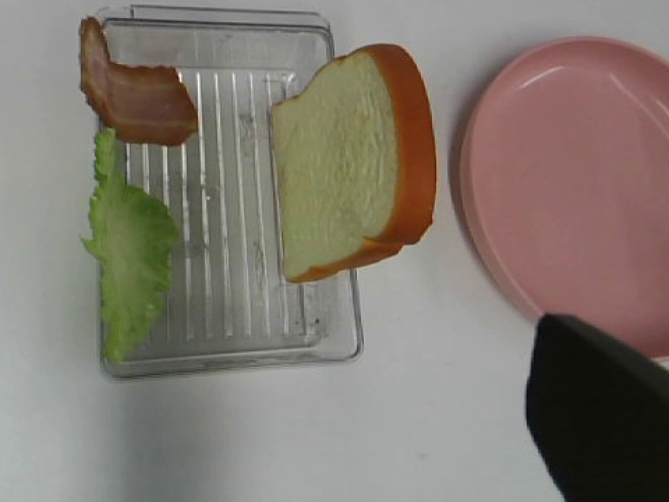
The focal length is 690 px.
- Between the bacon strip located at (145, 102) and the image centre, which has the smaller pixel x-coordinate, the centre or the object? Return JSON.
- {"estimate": "the object"}
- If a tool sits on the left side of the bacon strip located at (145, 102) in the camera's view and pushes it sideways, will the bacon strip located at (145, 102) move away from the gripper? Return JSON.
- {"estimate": "no"}
